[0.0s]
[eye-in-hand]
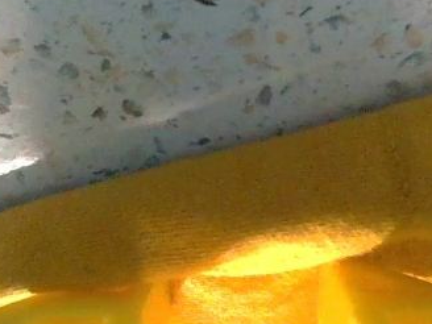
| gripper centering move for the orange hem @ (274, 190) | 0.4 cm right and 2.5 cm up |
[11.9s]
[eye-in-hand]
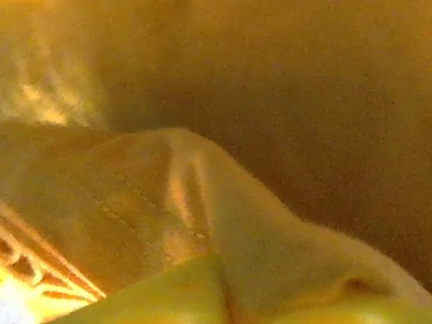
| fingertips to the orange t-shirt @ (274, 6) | 8.9 cm |
